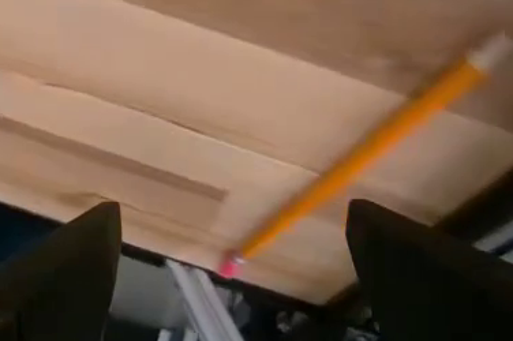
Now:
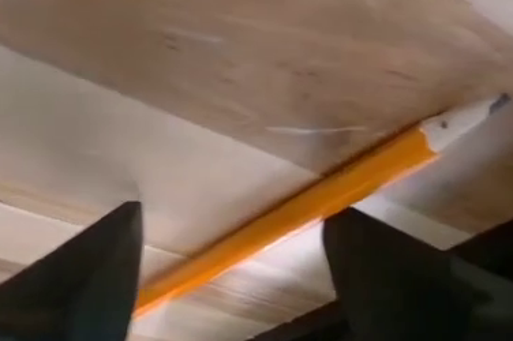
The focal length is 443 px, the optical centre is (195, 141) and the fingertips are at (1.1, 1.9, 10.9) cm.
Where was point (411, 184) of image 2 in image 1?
[473, 99]
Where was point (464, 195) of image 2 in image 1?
out of view
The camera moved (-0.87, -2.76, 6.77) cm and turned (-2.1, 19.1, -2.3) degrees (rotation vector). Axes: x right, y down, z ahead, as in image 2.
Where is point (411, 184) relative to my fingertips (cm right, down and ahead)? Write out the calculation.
In image 1: (473, 99)
Lens distortion: small
With the camera's turn undone = (473, 99) rotated by (2.1, -19.1, 2.3) degrees = (299, 96)
Shift in x = 299 - 411 = -112 px
Pixels from centre = 299 - 195 = 104 px
Depth = (focal length × move right - pixels from centre × move ahead) / shift = (443 × (-0.87) - 104 × 6.77) / (-112) = (-385.41 - 704.08) / (-112) = -1089.49 / (-112) = 9.7 cm
Right of the camera = (x - centre x) × depth / focal length = (411 - 195) × 9.7 / 443 = 4.7 cm
Down from the camera = (y - centre y) × depth / focal length = (184 - 141) × 9.7 / 443 = 0.9 cm
From the fingertips = (right, down, depth) - fingertips = (4.7, 0.9, 9.7) - (1.1, 1.9, 10.9) = (3.6, -1.0, -1.2) cm
Between the fingers? maybe
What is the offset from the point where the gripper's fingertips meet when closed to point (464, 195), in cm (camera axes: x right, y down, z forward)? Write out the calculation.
In image 1: out of view, so can't triangulate
Depth by eye ≈ 10.5 cm
Right of the camera = (x - centre x) × depth / focal length = (464 - 195) × 10.5 / 443 = 6.4 cm
Down from the camera = (y - centre y) × depth / focal length = (195 - 141) × 10.5 / 443 = 1.3 cm
From the fingertips = (right, down, depth) - fingertips = (6.4, 1.3, 10.5) - (1.1, 1.9, 10.9) = (5.3, -0.6, -0.4) cm
Between the fingers? no
